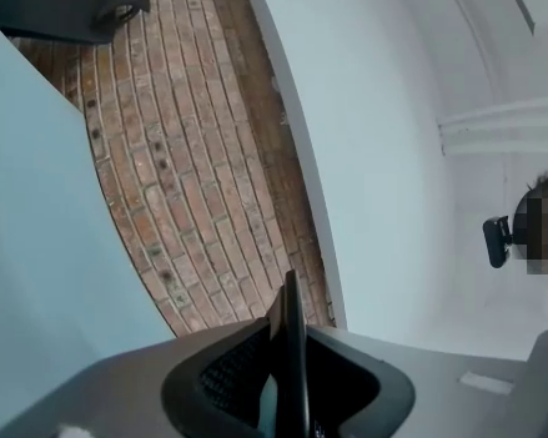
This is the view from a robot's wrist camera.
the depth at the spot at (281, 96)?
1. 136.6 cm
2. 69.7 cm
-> 2
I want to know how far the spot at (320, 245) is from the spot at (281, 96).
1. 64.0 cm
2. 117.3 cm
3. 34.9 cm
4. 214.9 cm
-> 1
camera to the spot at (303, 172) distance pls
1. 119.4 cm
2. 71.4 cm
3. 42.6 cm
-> 2
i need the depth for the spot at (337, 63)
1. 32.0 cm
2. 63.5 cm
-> 2
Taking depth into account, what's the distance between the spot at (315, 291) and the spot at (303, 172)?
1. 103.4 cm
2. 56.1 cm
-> 2
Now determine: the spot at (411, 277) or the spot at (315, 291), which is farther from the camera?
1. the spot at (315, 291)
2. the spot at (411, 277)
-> 2
